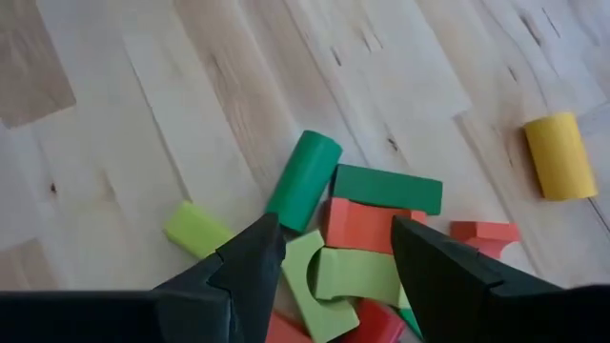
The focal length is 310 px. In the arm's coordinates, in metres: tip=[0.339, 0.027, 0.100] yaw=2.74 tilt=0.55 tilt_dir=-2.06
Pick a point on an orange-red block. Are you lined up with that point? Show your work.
Orange-red block: pixel (356, 227)
Where the gripper would land: (323, 227)
Gap right in the image ≈ 0.022 m
Gap up in the image ≈ 0.001 m
Image right, in the arm's axes = (cos(yaw), sin(yaw)) = (cos(2.74), sin(2.74)) = (-0.920, 0.391)
Image up, in the arm's axes = (-sin(yaw), cos(yaw)) = (-0.391, -0.920)
Move = gap right * image right + gap up * image up = 0.022 * (-0.920, 0.391) + 0.001 * (-0.391, -0.920) = (-0.021, 0.008) m
New position = tip + move = (0.339, 0.027) + (-0.021, 0.008) = (0.318, 0.035) m
Distance to move = sqrt((-0.021)^2 + 0.008^2) = 0.022 m
Lined up (within 0.02 m)? 0.022 >= 0.02, so no
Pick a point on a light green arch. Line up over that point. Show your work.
Light green arch: pixel (333, 271)
Where the gripper would land: (323, 227)
Gap right in the image ≈ 0.005 m
Gap up in the image ≈ -0.025 m
Image right, in the arm's axes = (cos(yaw), sin(yaw)) = (cos(2.74), sin(2.74)) = (-0.920, 0.391)
Image up, in the arm's axes = (-sin(yaw), cos(yaw)) = (-0.391, -0.920)
Move = gap right * image right + gap up * image up = 0.005 * (-0.920, 0.391) + (-0.025) * (-0.391, -0.920) = (0.005, 0.025) m
New position = tip + move = (0.339, 0.027) + (0.005, 0.025) = (0.344, 0.052) m
Distance to move = sqrt(0.005^2 + 0.025^2) = 0.025 m
Lined up before moving (within 0.02 m)? 0.025 >= 0.02, so no
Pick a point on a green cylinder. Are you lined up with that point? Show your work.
Green cylinder: pixel (302, 180)
Where the gripper would land: (323, 227)
Gap right in the image ≈ -0.013 m
Gap up in the image ≈ 0.028 m
Image right, in the arm's axes = (cos(yaw), sin(yaw)) = (cos(2.74), sin(2.74)) = (-0.920, 0.391)
Image up, in the arm's axes = (-sin(yaw), cos(yaw)) = (-0.391, -0.920)
Move = gap right * image right + gap up * image up = -0.013 * (-0.920, 0.391) + 0.028 * (-0.391, -0.920) = (0.001, -0.031) m
New position = tip + move = (0.339, 0.027) + (0.001, -0.031) = (0.340, -0.004) m
Distance to move = sqrt(0.001^2 + (-0.031)^2) = 0.031 m
Lined up (within 0.02 m)? 0.031 >= 0.02, so no
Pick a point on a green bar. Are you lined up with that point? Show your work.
Green bar: pixel (386, 188)
Where the gripper would land: (323, 227)
Gap right in the image ≈ 0.043 m
Gap up in the image ≈ 0.026 m
Image right, in the arm's axes = (cos(yaw), sin(yaw)) = (cos(2.74), sin(2.74)) = (-0.920, 0.391)
Image up, in the arm's axes = (-sin(yaw), cos(yaw)) = (-0.391, -0.920)
Move = gap right * image right + gap up * image up = 0.043 * (-0.920, 0.391) + 0.026 * (-0.391, -0.920) = (-0.050, -0.007) m
New position = tip + move = (0.339, 0.027) + (-0.050, -0.007) = (0.289, 0.020) m
Distance to move = sqrt((-0.050)^2 + (-0.007)^2) = 0.050 m
Lined up (within 0.02 m)? 0.050 >= 0.02, so no
